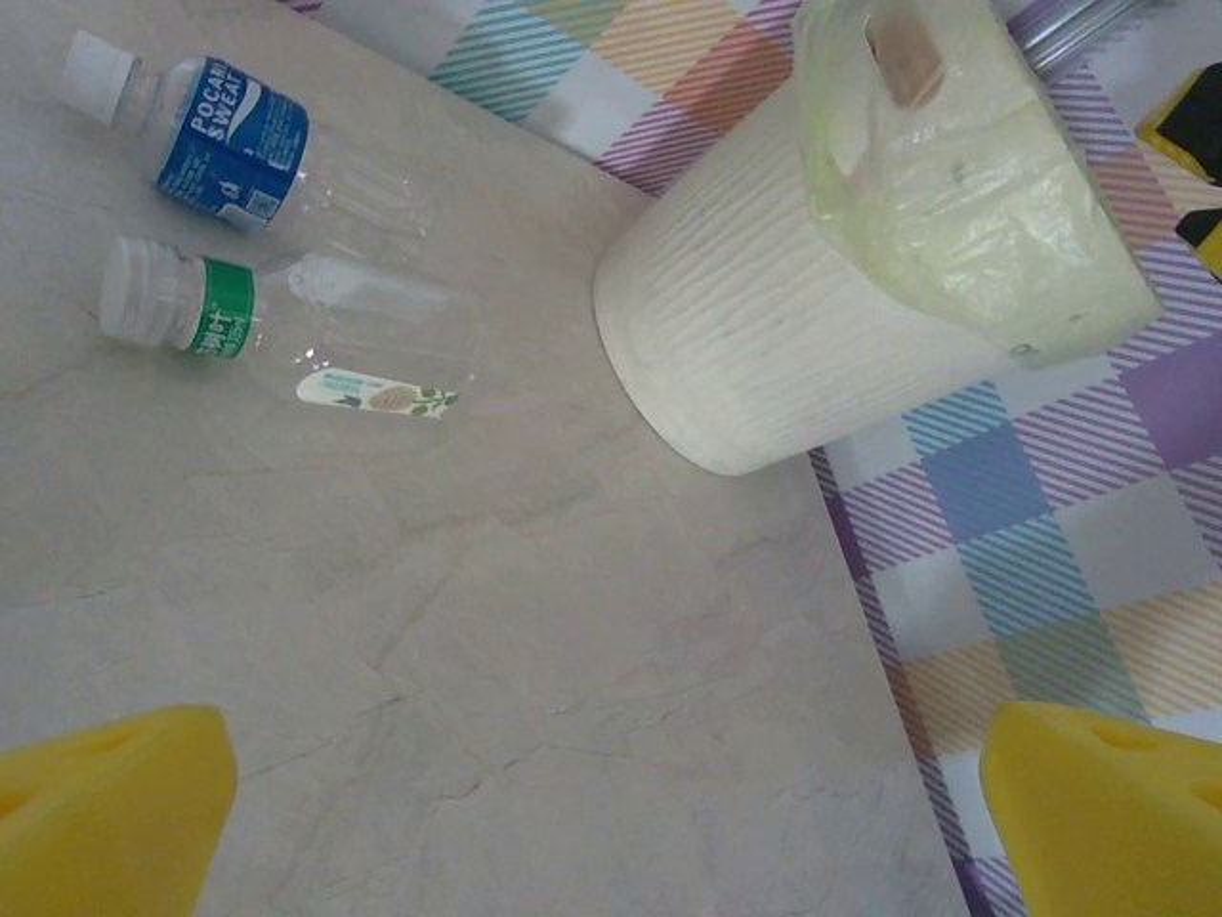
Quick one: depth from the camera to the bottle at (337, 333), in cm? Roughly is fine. 32 centimeters.
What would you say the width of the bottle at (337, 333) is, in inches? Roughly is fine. 3 inches.
